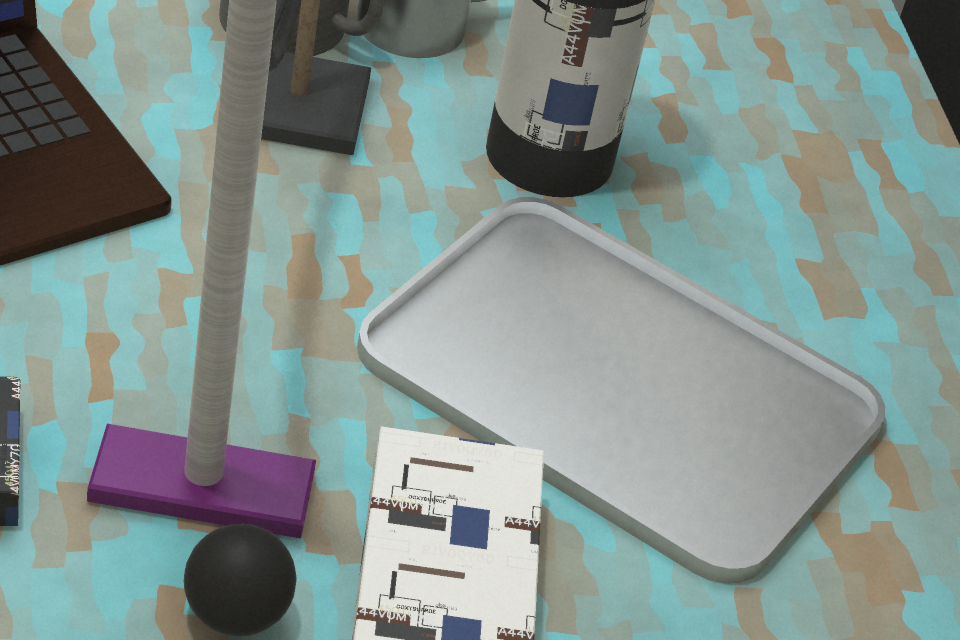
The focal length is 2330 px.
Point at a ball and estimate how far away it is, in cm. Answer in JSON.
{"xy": [240, 580], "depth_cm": 120.6}
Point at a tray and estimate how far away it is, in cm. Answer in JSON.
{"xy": [625, 385], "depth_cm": 142.6}
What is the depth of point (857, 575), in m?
1.346
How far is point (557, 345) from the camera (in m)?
1.443
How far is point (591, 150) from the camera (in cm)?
153.0
